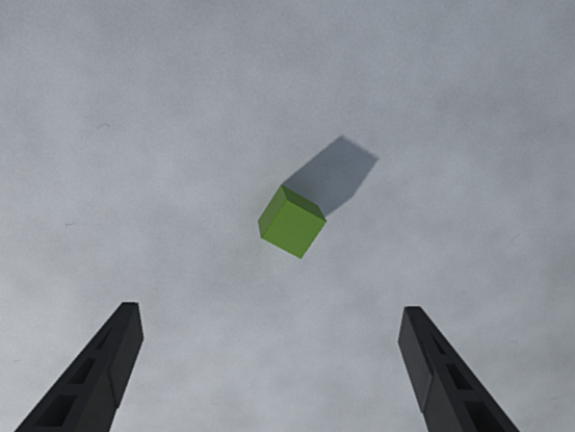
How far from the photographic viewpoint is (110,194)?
0.206 m

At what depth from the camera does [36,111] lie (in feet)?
0.618

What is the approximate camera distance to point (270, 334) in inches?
9.66

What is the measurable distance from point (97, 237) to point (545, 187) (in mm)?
225

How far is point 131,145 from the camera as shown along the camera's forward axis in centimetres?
19.9

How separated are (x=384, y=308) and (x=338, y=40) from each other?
0.464 ft

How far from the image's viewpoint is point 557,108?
0.220m

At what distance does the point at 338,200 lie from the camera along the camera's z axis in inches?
8.74

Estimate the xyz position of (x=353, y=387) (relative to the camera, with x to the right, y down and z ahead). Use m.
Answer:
(0.038, 0.100, 0.266)

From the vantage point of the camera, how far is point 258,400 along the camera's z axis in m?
0.261

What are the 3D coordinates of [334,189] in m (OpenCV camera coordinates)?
(0.023, -0.013, 0.220)

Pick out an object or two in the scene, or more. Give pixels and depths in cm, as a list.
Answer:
- block (290, 222): 19.9 cm

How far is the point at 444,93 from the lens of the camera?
209mm

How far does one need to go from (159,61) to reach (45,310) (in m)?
0.136

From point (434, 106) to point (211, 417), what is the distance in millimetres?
208
